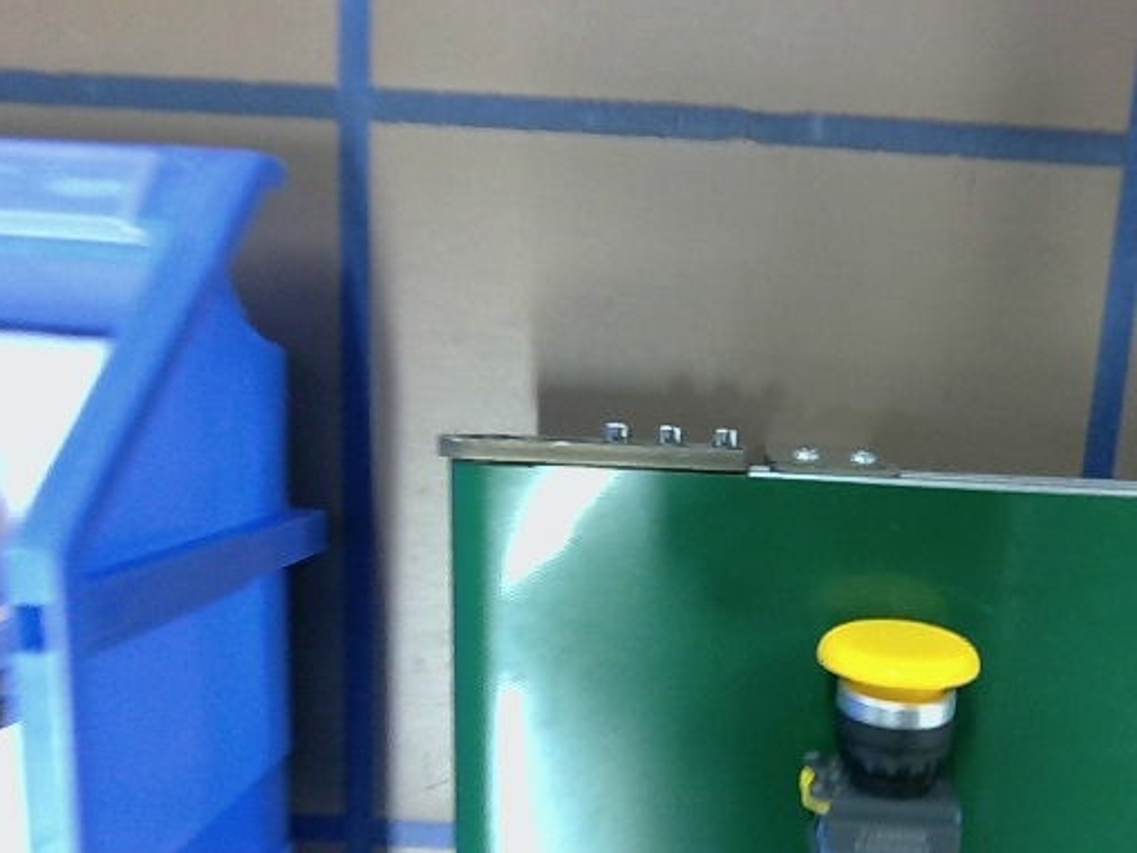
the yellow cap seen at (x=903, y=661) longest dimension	0.042 metres
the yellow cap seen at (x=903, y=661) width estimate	0.022 metres
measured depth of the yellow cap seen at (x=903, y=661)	0.263 metres
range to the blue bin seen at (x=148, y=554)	0.249 metres
